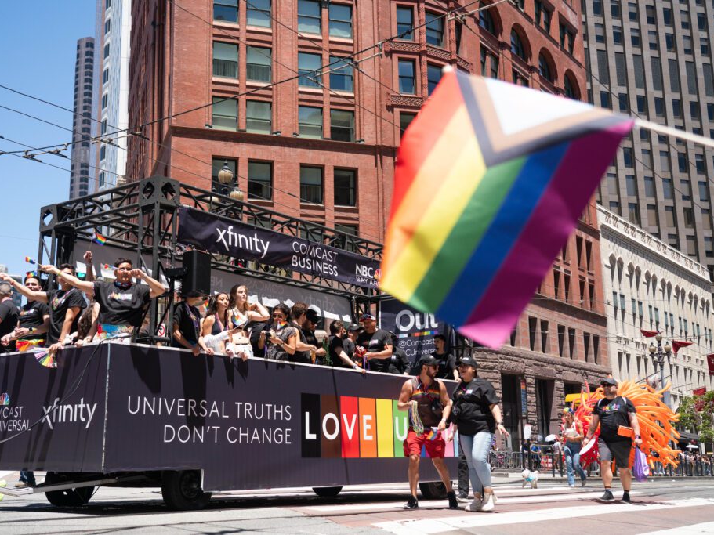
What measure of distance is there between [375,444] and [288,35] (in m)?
29.4

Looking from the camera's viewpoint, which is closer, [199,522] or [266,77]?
[199,522]

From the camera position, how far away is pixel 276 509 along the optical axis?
10.3 m

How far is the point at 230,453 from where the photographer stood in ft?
34.9

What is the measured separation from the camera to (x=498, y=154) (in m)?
4.15

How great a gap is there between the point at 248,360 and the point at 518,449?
1430 inches

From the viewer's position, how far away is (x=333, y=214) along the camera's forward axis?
38551mm

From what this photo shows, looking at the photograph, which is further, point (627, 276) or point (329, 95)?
point (627, 276)

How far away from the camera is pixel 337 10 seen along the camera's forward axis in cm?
4015

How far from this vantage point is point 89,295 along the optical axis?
1024 cm

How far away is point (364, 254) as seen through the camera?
18488 mm

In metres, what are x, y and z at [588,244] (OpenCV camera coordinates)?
(15.62, -1.53, 54.27)

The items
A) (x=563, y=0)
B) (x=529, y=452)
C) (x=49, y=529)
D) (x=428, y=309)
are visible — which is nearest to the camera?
(x=428, y=309)

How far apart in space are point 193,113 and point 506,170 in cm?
3413

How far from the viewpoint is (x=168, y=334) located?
11.8 metres

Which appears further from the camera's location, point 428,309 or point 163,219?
point 163,219

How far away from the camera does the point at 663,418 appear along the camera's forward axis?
618 inches

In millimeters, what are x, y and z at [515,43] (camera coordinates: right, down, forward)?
(9729, -13778, 49477)

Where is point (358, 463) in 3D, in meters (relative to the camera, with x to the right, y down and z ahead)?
(0.02, 3.06, 12.52)

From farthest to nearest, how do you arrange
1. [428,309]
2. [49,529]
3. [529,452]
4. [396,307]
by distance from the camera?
[529,452] → [396,307] → [49,529] → [428,309]

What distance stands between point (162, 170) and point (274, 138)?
19.1ft

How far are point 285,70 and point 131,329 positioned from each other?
96.8ft

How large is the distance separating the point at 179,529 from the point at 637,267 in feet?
193
